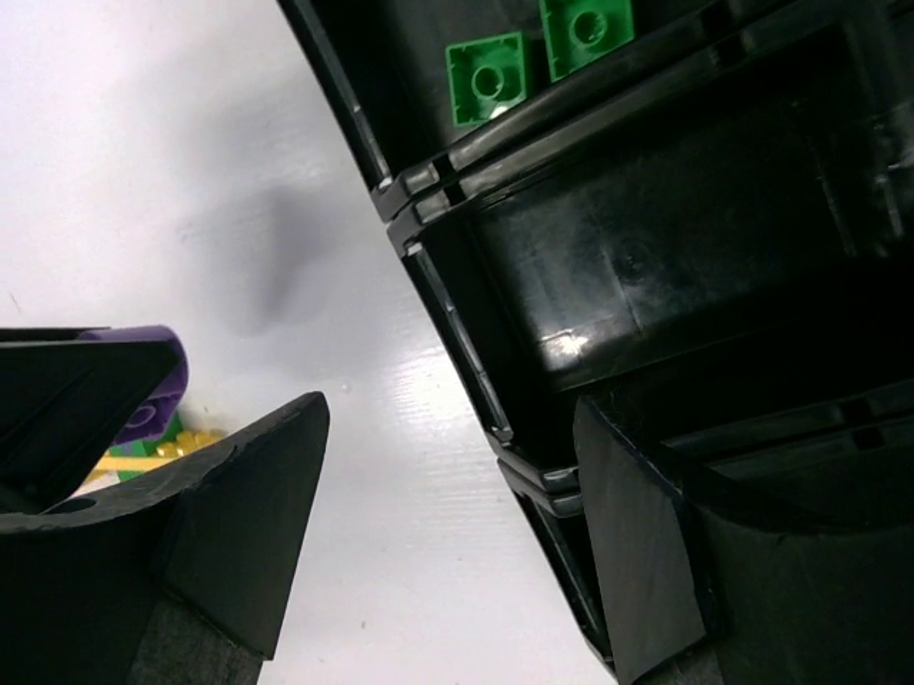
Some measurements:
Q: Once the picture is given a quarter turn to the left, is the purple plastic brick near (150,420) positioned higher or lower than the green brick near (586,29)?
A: Lower
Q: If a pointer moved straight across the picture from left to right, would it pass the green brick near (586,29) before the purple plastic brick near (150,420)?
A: No
